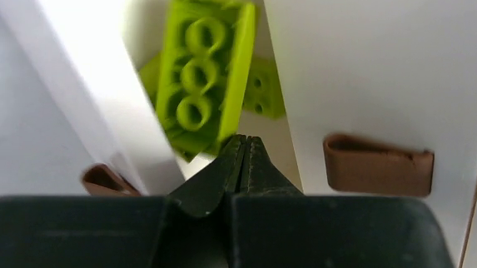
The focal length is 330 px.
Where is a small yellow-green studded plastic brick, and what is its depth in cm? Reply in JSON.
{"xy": [210, 32], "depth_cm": 13.4}
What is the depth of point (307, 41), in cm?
11.3
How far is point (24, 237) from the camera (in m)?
0.032
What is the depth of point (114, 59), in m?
0.089
